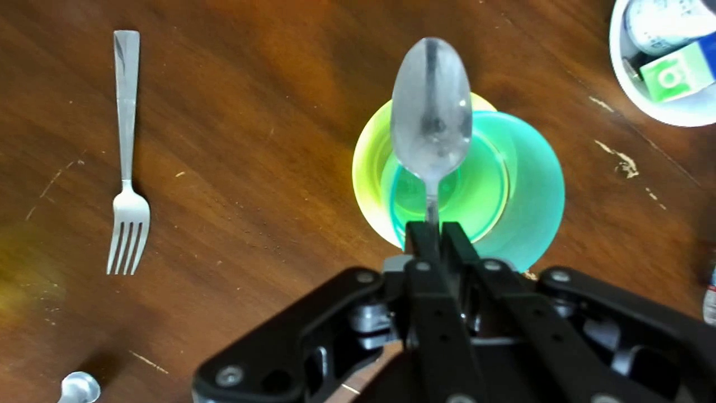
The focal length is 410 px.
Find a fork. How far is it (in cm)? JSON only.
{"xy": [128, 151], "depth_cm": 31.7}
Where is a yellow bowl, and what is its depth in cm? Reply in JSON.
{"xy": [366, 167], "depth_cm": 29.7}
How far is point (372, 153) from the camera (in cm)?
29.7
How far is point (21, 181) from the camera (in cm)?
32.1
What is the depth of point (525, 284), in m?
0.123
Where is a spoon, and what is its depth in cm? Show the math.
Pixel: (432, 106)
Edges: (390, 130), (471, 130)
Apparent size = 471 − 390 = 81 px
Real size ≈ 3.5 cm
Distance from the camera = focal length × real size / apparent size = 410 × 3.5 / 81 = 17.7 cm
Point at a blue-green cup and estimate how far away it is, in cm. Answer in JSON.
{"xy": [535, 191], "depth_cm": 21.9}
